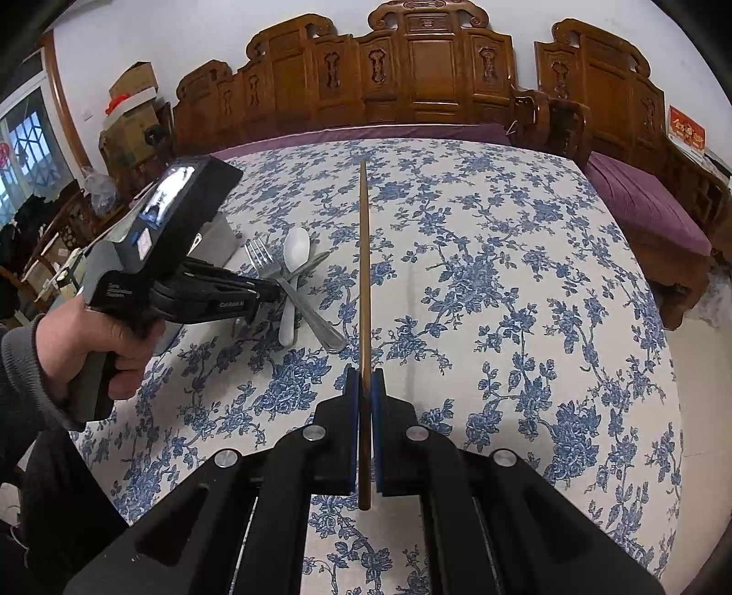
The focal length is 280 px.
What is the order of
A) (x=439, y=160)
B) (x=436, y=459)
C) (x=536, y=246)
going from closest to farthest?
1. (x=436, y=459)
2. (x=536, y=246)
3. (x=439, y=160)

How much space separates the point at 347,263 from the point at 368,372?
0.200 meters

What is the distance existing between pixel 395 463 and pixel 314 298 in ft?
0.730

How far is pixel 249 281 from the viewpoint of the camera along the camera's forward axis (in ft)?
0.782

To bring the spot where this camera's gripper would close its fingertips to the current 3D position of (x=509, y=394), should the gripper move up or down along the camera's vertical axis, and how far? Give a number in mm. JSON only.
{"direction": "down", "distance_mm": 27}

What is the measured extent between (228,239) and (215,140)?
159.8 centimetres

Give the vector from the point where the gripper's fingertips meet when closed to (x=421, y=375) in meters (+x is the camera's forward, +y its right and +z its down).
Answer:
(0.080, 0.042, 0.014)

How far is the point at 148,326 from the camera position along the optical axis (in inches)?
6.23

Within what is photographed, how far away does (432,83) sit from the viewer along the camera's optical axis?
2.897ft

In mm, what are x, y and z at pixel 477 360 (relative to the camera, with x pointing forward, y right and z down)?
(208, 89, 41)

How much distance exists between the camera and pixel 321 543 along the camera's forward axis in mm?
137

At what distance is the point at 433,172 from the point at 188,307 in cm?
42.4

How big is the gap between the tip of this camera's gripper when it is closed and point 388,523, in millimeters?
104

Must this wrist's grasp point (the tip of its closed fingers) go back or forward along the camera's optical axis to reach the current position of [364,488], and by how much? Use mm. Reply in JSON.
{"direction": "back", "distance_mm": 28}

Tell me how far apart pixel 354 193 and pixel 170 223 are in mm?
322

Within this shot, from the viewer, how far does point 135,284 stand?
0.398 feet

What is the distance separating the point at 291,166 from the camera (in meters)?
0.542

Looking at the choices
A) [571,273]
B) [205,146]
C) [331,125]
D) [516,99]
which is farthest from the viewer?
[205,146]

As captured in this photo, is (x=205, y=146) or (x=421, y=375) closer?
(x=421, y=375)

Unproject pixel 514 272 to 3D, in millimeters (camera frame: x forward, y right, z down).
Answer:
(259, 154, -37)

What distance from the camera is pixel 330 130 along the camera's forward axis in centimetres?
108.7

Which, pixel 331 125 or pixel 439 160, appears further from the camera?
pixel 331 125

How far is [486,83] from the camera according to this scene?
0.800 m

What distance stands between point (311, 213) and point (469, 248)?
22.9 cm

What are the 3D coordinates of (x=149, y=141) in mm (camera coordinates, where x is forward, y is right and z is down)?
(1182, -1395, -1089)

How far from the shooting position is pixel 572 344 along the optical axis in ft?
0.648

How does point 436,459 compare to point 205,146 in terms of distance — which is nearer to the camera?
point 436,459
